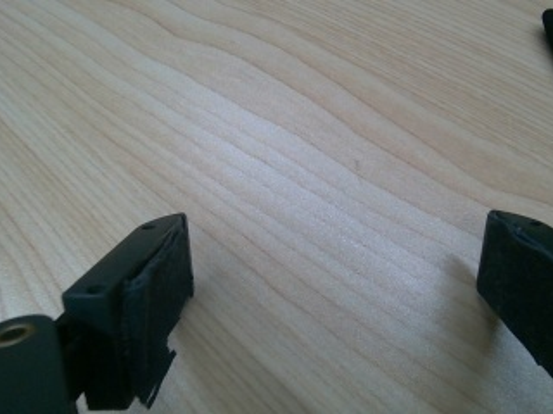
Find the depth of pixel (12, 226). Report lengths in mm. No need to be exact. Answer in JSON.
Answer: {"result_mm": 117}
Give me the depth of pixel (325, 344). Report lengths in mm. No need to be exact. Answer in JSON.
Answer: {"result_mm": 94}
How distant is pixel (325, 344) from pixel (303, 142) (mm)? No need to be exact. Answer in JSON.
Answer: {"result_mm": 65}
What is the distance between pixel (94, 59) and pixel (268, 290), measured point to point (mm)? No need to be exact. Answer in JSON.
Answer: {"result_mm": 117}
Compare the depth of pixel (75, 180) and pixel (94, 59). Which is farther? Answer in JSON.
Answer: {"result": "pixel (94, 59)"}
